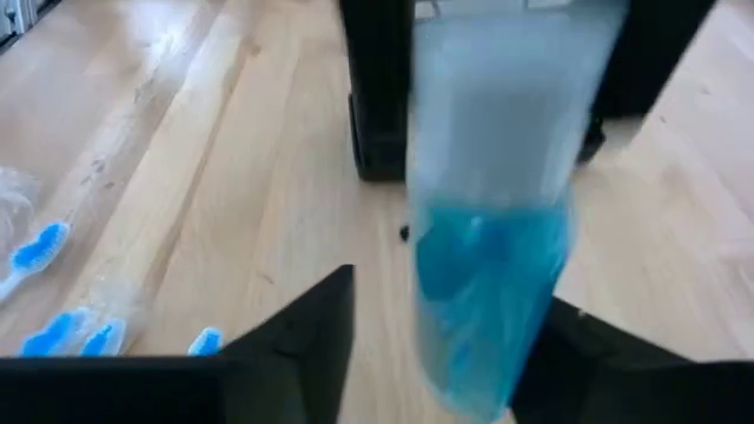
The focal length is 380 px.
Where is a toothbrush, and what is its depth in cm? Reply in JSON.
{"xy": [35, 253], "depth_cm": 19.7}
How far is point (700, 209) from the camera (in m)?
0.22
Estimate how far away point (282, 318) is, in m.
0.07
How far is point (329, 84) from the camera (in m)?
0.30
